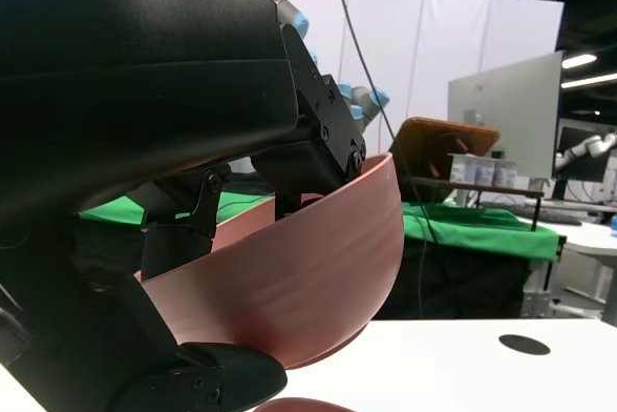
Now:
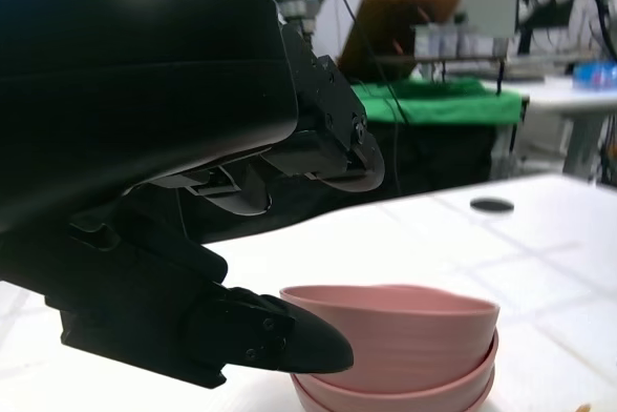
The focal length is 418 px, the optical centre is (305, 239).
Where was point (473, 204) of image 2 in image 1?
[502, 339]
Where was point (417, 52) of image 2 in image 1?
[452, 177]
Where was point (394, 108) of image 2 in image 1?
[424, 226]
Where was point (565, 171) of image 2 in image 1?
[604, 320]
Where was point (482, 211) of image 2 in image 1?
[511, 349]
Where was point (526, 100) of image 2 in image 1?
[563, 238]
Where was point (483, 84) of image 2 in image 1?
[517, 218]
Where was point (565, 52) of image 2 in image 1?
[600, 203]
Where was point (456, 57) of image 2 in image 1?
[492, 187]
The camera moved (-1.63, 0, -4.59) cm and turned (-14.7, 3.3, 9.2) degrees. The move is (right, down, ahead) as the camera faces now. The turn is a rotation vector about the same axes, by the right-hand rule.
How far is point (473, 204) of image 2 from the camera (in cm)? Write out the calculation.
Match in image 1: (502, 339)
Lens distortion: small
With the camera's turn undone = (502, 339) rotated by (14.7, -3.3, -9.2) degrees = (474, 200)
Shift in y = 200 - 204 = -4 px, too small to triangulate
Estimated depth ~ 60.8 cm
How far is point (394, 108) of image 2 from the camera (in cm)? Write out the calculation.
Match in image 1: (424, 226)
Lens distortion: small
With the camera's turn undone = (424, 226) rotated by (14.7, -3.3, -9.2) degrees = (391, 99)
Shift in y = 99 - 108 = -9 px, too small to triangulate
Estimated depth ~ 90.0 cm
